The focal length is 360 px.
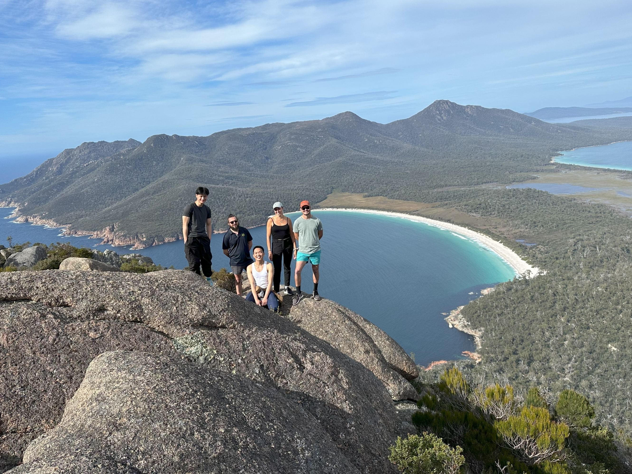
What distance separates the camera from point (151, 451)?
15.2ft

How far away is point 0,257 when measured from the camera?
102ft

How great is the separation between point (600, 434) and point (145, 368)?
784 inches

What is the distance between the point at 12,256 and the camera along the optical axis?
2969 cm

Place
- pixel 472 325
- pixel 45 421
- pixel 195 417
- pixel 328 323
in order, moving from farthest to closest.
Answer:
pixel 472 325 > pixel 328 323 > pixel 45 421 > pixel 195 417

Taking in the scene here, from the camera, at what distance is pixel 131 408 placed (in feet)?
16.8

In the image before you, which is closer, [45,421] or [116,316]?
[45,421]

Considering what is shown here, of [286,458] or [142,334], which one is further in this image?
[142,334]

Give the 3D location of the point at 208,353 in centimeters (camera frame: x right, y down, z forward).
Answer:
(-221, 241, 742)

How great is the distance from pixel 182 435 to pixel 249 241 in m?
7.26

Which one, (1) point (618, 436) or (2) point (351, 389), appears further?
(1) point (618, 436)

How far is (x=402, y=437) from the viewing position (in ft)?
27.6

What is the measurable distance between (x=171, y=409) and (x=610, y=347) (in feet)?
241

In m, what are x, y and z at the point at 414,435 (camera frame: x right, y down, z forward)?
(2.06, 4.13, 7.37)

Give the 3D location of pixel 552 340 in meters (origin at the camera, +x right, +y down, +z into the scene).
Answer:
(42.00, 18.54, 62.41)

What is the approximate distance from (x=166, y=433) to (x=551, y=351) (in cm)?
7173

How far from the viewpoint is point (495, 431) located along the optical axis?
1026 centimetres

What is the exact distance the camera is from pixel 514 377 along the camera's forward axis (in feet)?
177

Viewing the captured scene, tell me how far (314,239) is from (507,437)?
26.2ft

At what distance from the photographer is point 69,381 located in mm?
6528

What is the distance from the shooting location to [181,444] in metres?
4.77

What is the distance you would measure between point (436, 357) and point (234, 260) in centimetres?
6418

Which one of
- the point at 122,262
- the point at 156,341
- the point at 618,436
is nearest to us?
the point at 156,341
